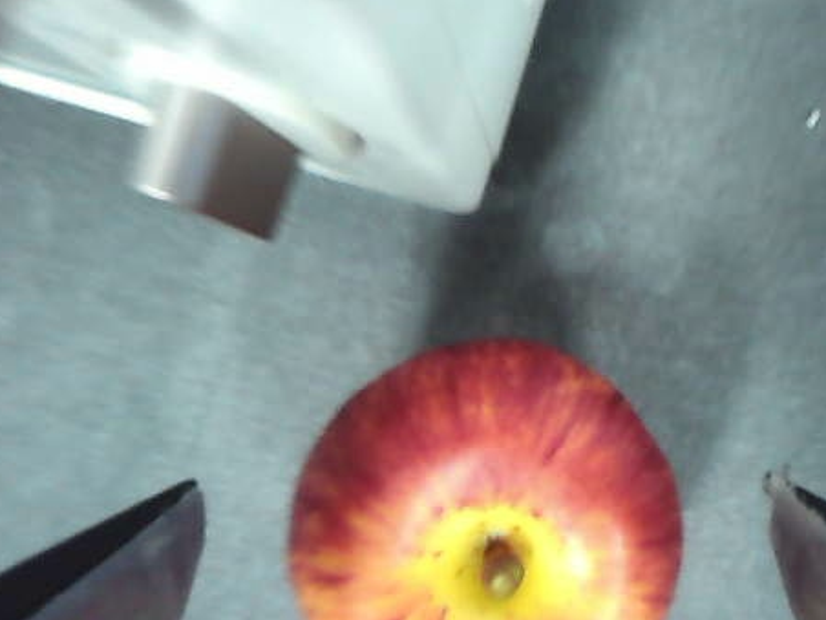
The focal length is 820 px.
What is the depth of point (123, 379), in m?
0.207
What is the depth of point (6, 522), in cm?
20.8
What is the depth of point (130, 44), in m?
0.101
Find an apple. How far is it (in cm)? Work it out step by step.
Pixel: (487, 527)
Edges: (290, 567), (679, 512)
Size in pixels = sqrt((679 - 290)^2 + (567 - 512)^2) = 393 px
Real size: about 6.9 cm
Distance from the camera = focal length * real size / size in pixels = 820 * 6.9 / 393 = 14.4 cm
